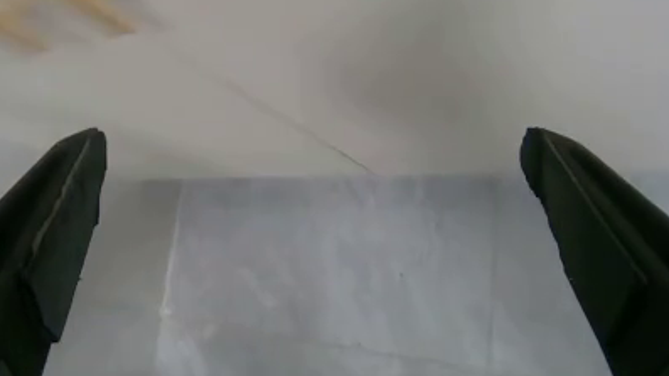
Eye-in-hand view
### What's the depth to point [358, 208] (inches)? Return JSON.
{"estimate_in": 32.3}

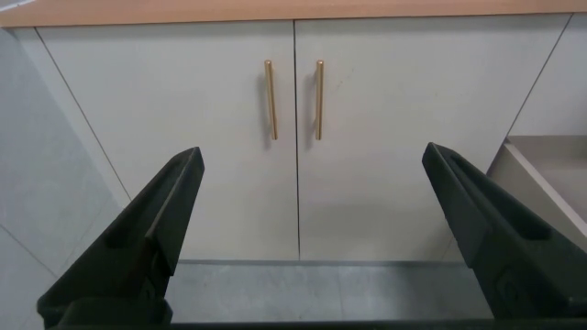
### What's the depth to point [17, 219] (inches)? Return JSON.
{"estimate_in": 17.7}

